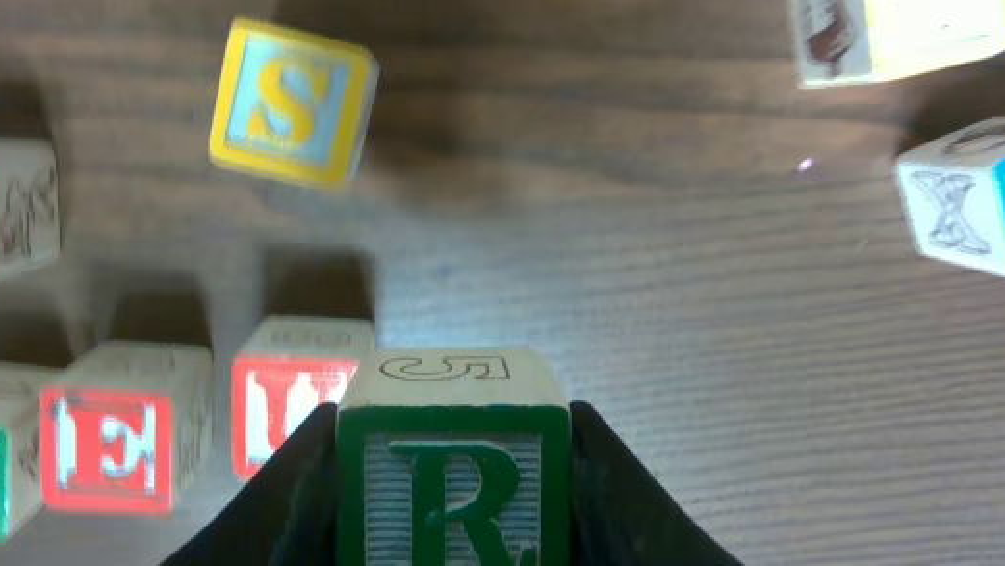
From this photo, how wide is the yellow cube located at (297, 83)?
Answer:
1.2 inches
